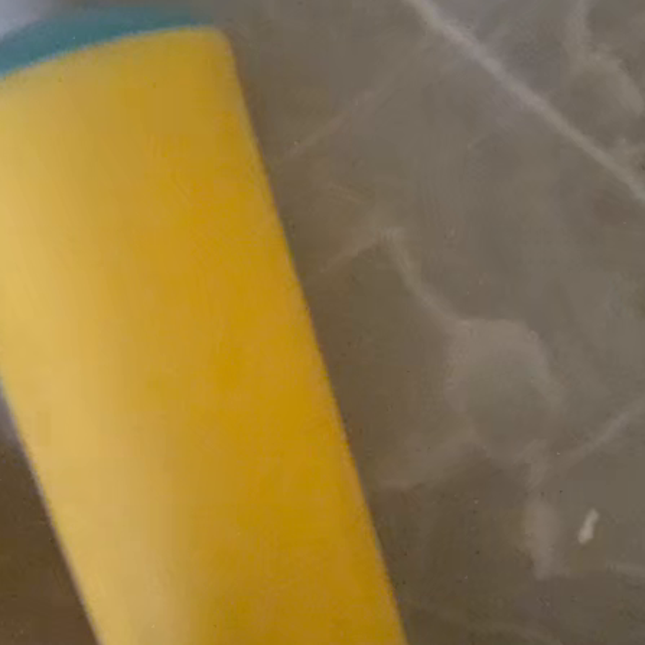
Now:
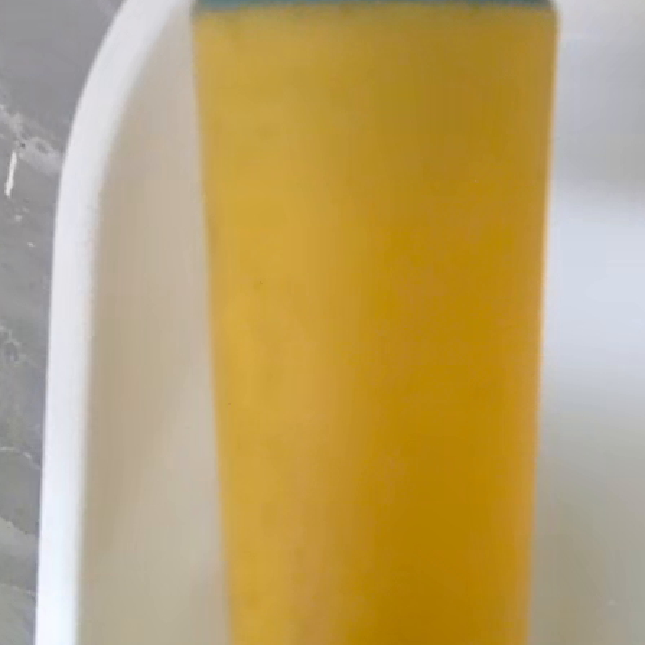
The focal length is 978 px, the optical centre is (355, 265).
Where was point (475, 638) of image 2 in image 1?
moved
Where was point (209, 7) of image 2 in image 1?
moved
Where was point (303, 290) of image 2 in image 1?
moved
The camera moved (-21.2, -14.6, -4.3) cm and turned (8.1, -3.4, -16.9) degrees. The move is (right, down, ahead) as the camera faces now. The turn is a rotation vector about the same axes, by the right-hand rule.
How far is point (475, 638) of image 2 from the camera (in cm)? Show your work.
Match in image 1: it moved, so can't triangulate
Depth by eye ≈ 7.1 cm
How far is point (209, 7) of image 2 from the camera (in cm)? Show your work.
Match in image 1: it moved, so can't triangulate
Depth by eye ≈ 6.4 cm
